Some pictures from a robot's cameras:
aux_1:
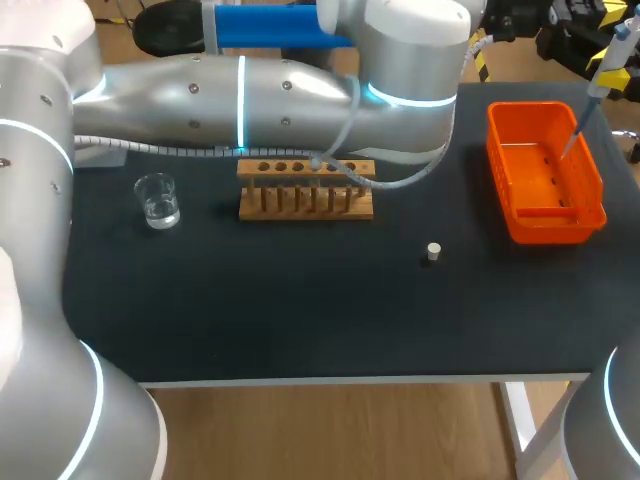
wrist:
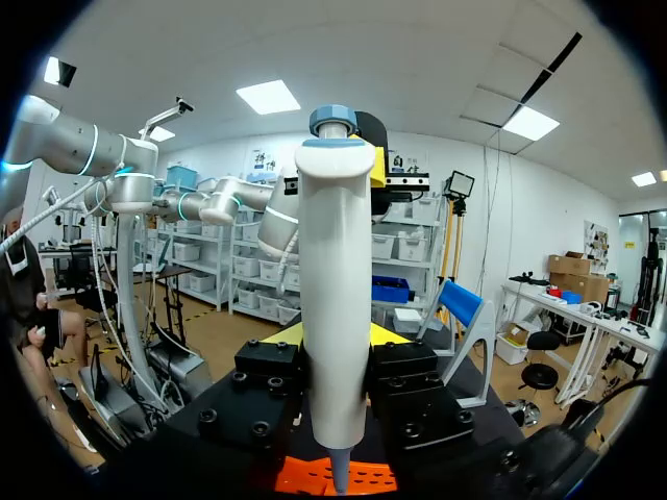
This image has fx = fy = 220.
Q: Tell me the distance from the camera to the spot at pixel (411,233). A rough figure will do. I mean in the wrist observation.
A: It's roughly 6 ft from the lens.
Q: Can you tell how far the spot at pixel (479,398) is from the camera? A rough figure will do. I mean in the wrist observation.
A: Approximately 1 ft.
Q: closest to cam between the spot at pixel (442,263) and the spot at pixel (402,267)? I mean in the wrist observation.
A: Closer: the spot at pixel (442,263)
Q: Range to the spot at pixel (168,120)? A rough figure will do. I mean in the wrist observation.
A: The spot at pixel (168,120) sits about 2 ft away.
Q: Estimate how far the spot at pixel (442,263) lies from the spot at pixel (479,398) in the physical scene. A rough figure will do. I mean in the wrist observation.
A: Around 6 ft, point to point.
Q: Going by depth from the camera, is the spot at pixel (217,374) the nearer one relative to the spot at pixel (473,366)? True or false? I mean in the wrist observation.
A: False
